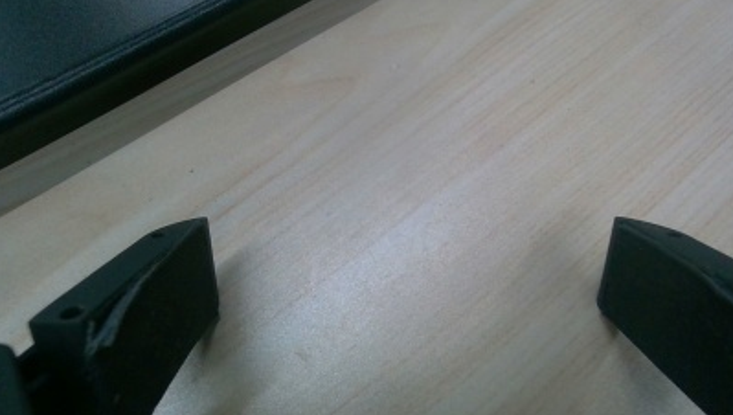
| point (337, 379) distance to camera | 0.10 m |
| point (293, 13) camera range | 0.16 m |
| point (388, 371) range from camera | 0.10 m |
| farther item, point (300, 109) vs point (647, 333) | point (300, 109) |
